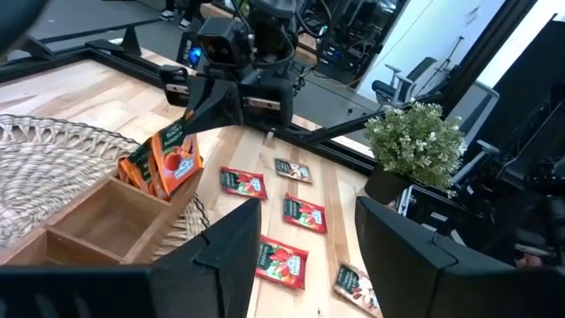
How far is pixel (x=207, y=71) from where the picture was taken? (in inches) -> 14.4
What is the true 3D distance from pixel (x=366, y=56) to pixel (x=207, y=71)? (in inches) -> 82.8
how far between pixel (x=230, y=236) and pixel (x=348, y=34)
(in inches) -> 103.8
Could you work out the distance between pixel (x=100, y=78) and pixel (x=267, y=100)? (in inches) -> 16.1
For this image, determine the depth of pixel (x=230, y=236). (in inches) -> 2.9
